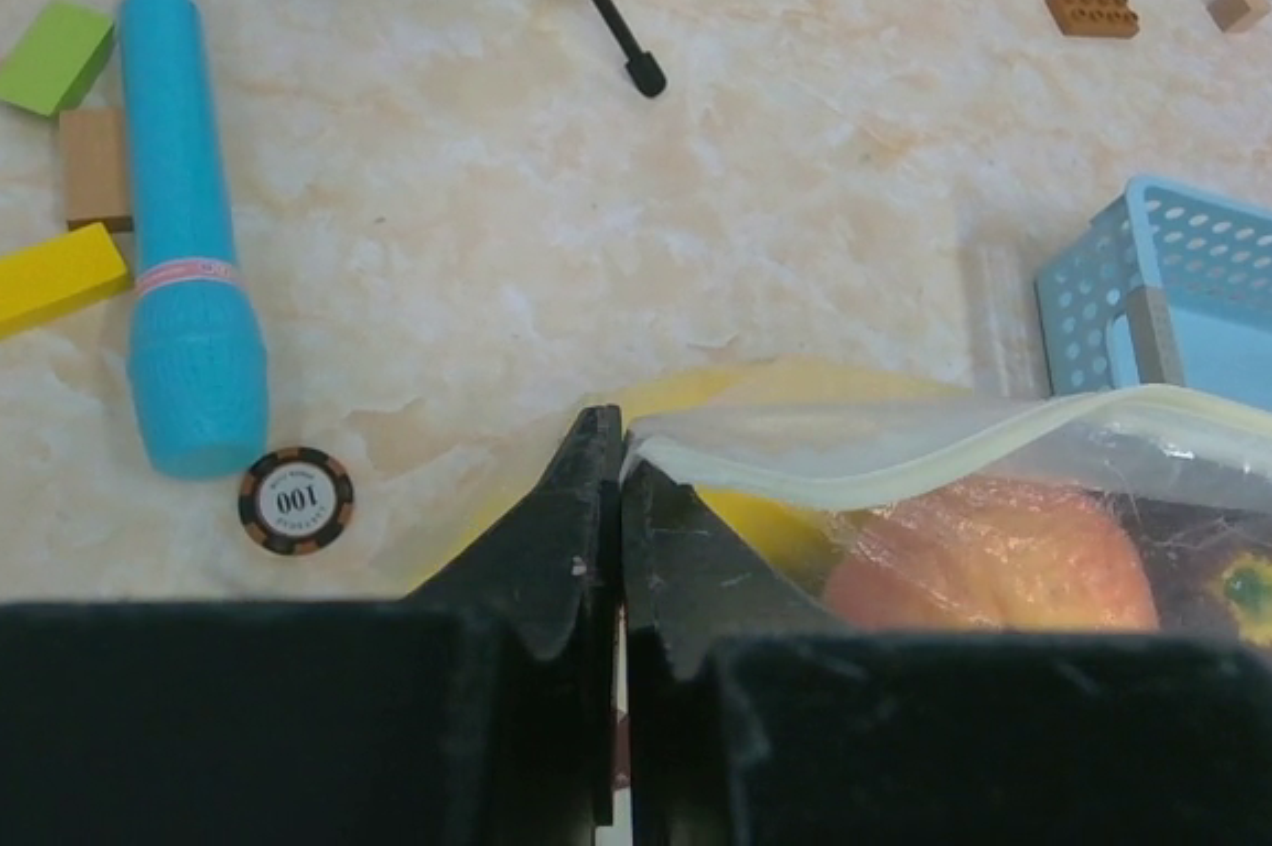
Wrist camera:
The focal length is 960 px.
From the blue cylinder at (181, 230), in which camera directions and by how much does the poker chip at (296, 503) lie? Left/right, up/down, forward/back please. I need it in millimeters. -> right by 40, then down by 98, then forward by 4
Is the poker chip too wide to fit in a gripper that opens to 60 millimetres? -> nope
